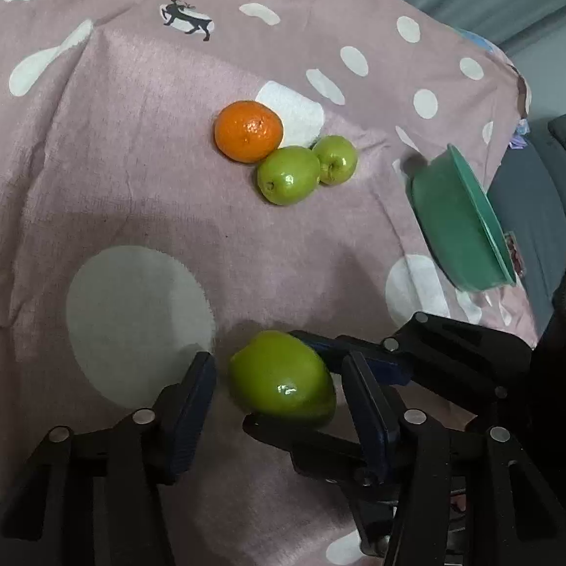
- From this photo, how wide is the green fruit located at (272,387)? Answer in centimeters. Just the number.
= 4.1
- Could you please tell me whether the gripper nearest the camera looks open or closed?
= The gripper looks open, with its dark fingers spread apart.
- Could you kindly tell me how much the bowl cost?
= I'm sorry, but I can't tell what the bowl cost from a photo.
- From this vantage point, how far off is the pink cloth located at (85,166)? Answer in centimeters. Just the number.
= 11.2
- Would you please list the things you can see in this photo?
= I can see an orange citrus fruit, some green fruits, a green bowl, a pink cloth with pale spots, and black gripper parts.
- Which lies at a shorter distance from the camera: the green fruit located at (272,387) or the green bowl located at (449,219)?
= green fruit
